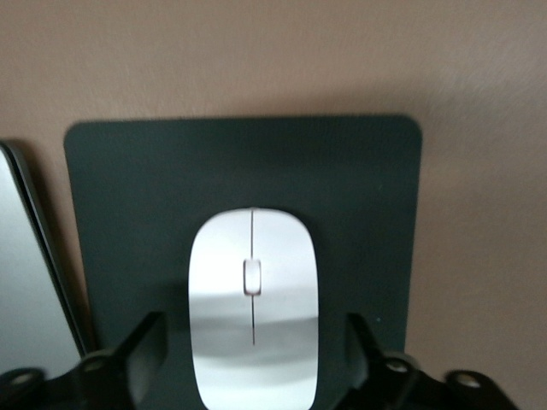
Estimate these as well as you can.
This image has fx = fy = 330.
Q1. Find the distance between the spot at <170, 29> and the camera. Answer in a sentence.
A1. It's roughly 14.0 cm from the lens.

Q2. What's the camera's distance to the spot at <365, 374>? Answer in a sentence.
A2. The spot at <365, 374> sits about 11.4 cm away.

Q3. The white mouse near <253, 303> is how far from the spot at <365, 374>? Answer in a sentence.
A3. I get 5.7 cm.

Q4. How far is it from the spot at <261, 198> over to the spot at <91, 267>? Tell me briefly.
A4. About 9.2 cm.

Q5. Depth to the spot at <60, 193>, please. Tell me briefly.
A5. Close to 15.7 cm.

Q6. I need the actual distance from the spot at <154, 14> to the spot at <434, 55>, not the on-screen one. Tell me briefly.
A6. 12.1 cm or so.

